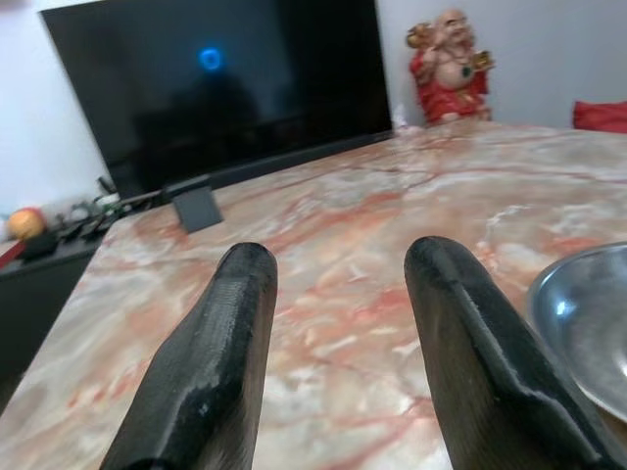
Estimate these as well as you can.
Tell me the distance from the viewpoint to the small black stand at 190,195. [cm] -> The small black stand at 190,195 sits about 65.0 centimetres away.
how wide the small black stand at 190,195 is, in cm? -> Looks like 6.1 centimetres.
